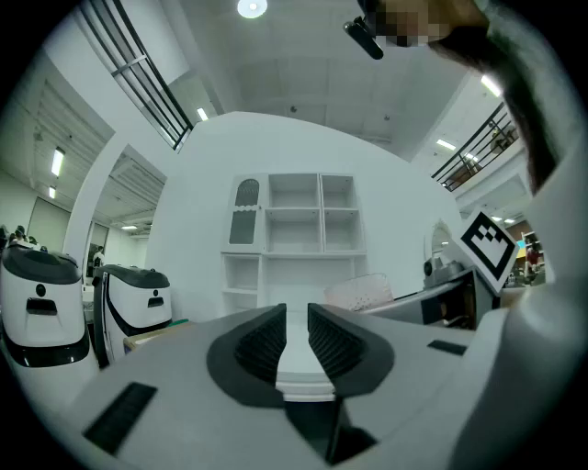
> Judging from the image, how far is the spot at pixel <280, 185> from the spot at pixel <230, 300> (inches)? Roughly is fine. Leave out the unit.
40
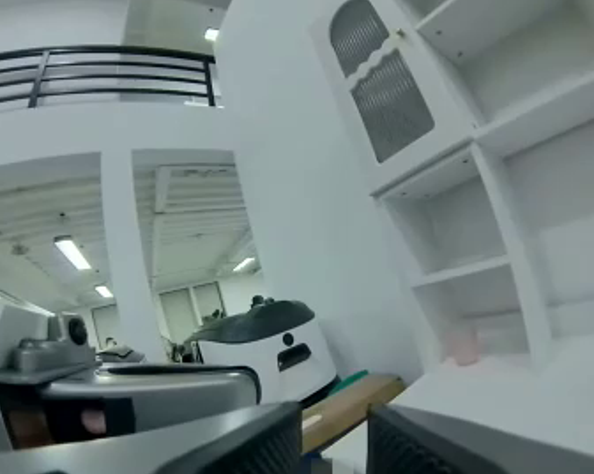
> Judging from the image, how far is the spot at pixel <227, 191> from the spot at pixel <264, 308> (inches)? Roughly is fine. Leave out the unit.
89
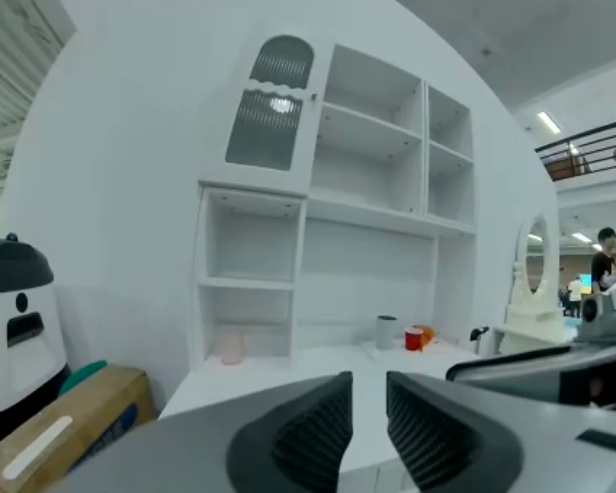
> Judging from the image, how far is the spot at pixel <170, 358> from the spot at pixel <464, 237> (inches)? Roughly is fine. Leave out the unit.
50
